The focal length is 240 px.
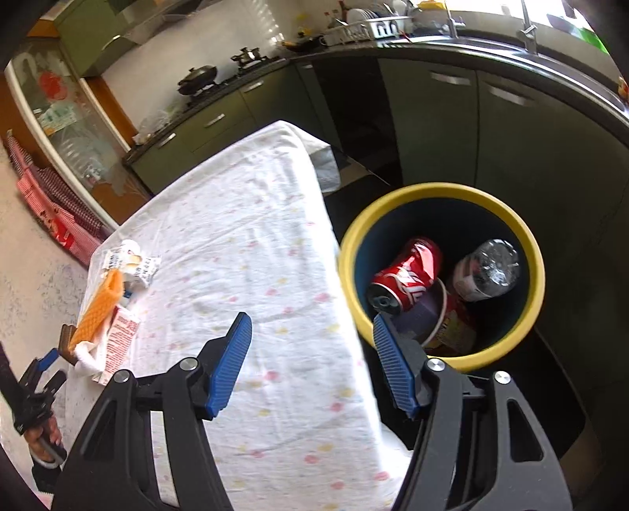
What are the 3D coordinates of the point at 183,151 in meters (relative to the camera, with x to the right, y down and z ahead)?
(-0.830, -0.683, 1.302)

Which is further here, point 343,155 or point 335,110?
point 343,155

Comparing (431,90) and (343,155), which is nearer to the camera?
(431,90)

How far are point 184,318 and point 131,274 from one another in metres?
0.132

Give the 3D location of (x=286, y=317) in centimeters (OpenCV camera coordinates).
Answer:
(-2.0, 4.8, 19.0)

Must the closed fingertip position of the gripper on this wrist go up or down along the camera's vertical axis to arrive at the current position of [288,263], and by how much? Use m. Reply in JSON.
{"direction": "up", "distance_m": 0.031}

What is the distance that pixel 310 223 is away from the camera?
24.5cm

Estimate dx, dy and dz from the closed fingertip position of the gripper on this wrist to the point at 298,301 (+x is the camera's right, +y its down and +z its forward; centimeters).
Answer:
(-1.1, 0.0, 6.6)

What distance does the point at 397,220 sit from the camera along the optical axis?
0.300 m

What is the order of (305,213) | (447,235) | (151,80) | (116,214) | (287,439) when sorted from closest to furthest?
(287,439) → (305,213) → (447,235) → (116,214) → (151,80)

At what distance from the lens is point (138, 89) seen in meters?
1.182

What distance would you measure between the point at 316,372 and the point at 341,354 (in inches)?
0.84

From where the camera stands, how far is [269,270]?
22.6 centimetres

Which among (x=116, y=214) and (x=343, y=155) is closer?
(x=116, y=214)

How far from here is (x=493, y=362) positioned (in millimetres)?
146

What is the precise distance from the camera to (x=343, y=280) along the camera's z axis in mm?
242

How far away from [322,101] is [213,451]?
154.3 centimetres

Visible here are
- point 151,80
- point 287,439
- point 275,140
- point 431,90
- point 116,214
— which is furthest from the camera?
point 151,80

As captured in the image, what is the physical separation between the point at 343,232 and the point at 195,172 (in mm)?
828

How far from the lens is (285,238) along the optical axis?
24.4cm

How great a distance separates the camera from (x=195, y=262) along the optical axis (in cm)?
27.9

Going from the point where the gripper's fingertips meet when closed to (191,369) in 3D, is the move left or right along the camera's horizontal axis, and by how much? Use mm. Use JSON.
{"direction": "left", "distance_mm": 43}

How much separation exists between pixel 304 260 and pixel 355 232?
88 millimetres

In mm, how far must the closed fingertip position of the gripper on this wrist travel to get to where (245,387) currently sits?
90

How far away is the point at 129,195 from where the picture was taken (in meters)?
1.122

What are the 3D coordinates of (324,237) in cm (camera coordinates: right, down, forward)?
(1.3, -1.9, 23.3)

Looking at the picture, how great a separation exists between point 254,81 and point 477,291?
1567mm
